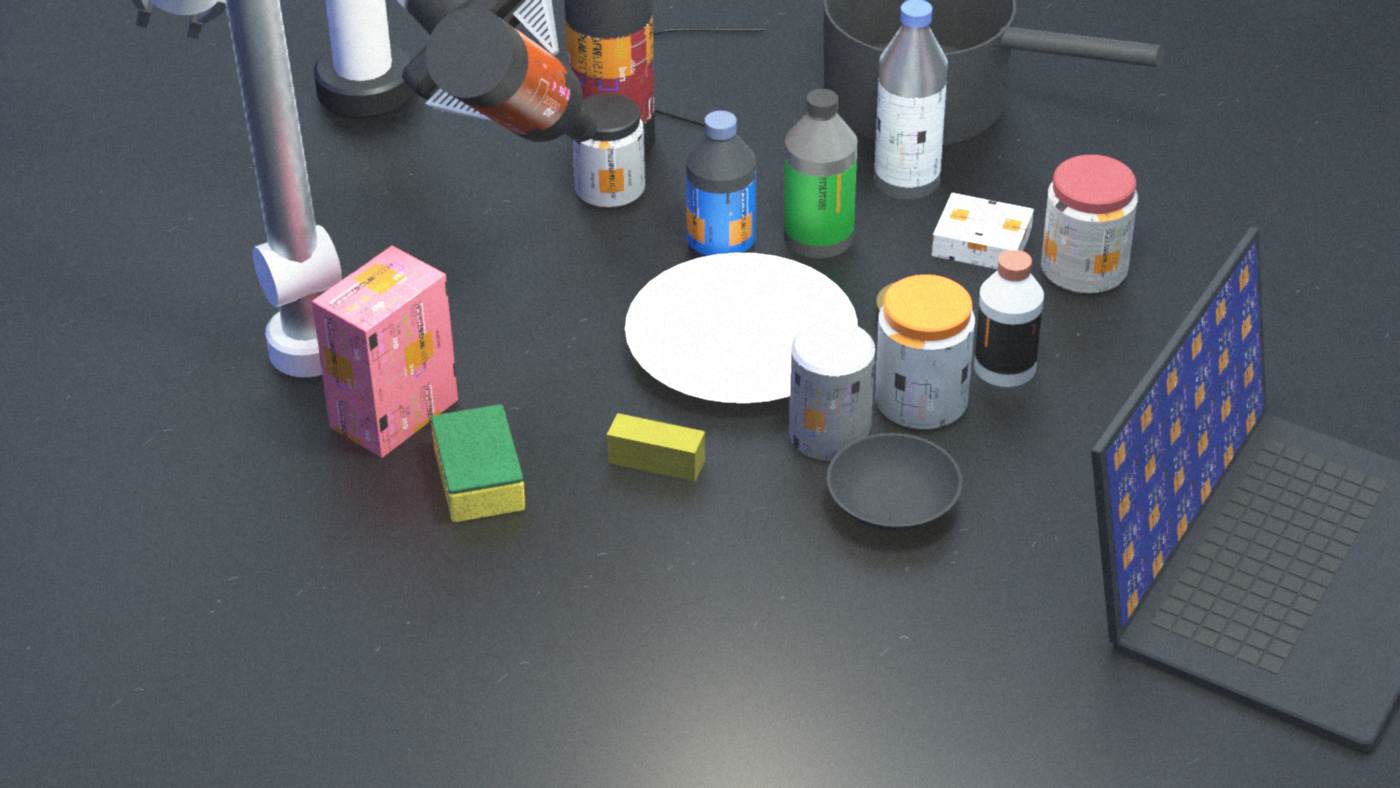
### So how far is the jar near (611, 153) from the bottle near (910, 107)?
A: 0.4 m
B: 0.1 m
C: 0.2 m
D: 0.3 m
D

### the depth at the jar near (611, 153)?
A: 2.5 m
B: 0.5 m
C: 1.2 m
A

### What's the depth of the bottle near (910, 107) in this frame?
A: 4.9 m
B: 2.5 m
B

